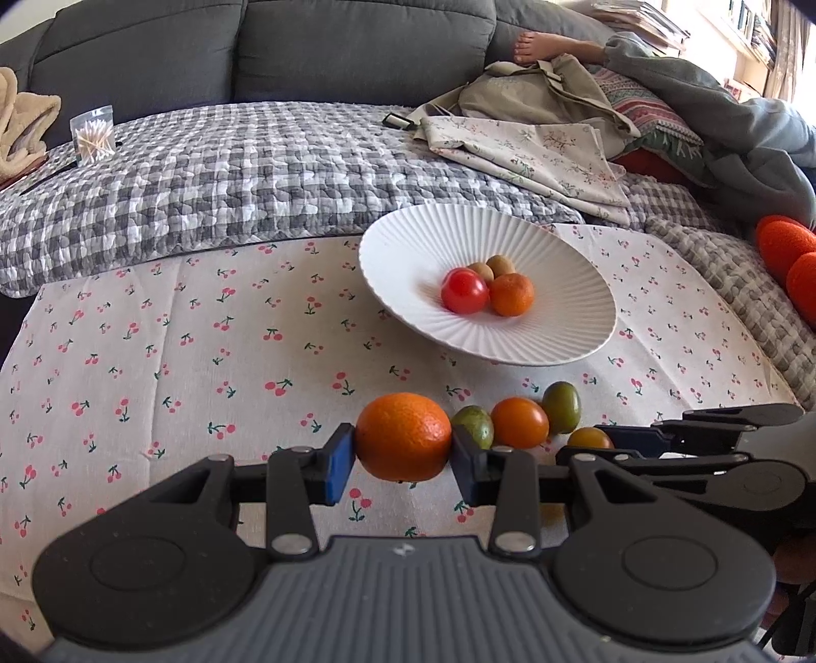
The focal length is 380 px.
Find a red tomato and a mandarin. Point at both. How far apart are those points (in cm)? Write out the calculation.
Red tomato: at (465, 293), depth ≈ 28.2 cm
Mandarin: at (403, 431), depth ≈ 13.0 cm
Gap in the image plane ≈ 8.3 cm
Depth gap = 28.2 - 13.0 = 15.2 cm
Distance = sqrt(gap in the image plane^2 + depth gap^2) = sqrt(8.3^2 + 15.2^2) = 17.3 cm
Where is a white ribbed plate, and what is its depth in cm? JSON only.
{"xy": [412, 247], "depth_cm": 32.3}
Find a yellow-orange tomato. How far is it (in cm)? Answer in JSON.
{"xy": [519, 419], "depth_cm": 21.0}
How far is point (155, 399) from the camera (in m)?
0.213
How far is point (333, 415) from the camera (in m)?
0.225
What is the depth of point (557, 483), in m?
0.087
